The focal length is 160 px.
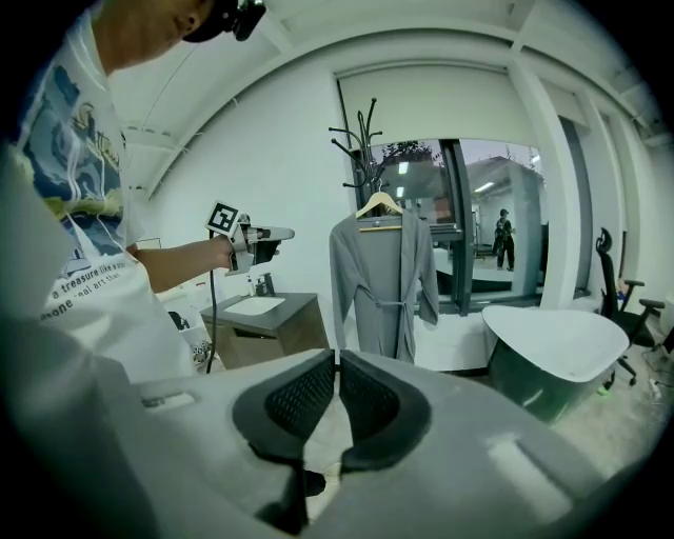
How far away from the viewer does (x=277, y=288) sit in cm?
115.4

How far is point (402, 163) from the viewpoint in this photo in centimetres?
97.0

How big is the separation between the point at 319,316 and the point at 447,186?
1280 millimetres

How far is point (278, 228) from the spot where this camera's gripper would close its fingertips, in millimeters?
314

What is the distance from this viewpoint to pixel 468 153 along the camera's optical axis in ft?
2.58

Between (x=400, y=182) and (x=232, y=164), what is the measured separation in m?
1.42

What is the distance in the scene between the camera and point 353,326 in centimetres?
89.8

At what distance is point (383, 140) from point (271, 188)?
0.86 metres

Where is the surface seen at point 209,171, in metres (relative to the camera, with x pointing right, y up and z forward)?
(-1.325, 1.001, 1.207)

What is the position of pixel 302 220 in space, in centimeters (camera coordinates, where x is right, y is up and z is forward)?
(-23.3, 31.4, 99.9)

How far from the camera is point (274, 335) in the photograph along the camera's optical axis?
2.253 ft

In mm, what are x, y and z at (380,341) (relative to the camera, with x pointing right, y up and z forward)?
(203, -352, 714)

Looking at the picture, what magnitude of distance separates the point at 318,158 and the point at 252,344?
3.885ft

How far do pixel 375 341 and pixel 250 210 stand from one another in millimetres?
1249

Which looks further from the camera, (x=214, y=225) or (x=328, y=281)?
(x=328, y=281)

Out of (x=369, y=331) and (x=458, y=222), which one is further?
(x=458, y=222)

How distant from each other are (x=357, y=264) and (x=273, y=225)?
747 mm

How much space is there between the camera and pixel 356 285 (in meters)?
0.66

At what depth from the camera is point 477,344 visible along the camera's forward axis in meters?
0.77

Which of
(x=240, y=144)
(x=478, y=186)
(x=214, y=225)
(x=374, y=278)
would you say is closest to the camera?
(x=214, y=225)

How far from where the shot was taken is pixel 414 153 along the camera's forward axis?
0.93 meters

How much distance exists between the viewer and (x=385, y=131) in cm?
87.5

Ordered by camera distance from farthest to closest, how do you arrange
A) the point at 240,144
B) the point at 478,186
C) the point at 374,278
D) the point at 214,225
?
the point at 240,144
the point at 478,186
the point at 374,278
the point at 214,225

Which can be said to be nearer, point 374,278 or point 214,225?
point 214,225

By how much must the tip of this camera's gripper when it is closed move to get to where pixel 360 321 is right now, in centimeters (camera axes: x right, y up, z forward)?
(10.9, -19.0, 59.7)

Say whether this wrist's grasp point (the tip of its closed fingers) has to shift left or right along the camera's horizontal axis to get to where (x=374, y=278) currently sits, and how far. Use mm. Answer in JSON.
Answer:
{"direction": "right", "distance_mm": 162}

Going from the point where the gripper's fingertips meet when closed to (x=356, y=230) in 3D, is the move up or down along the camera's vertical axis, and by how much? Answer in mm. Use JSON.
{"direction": "up", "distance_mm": 208}
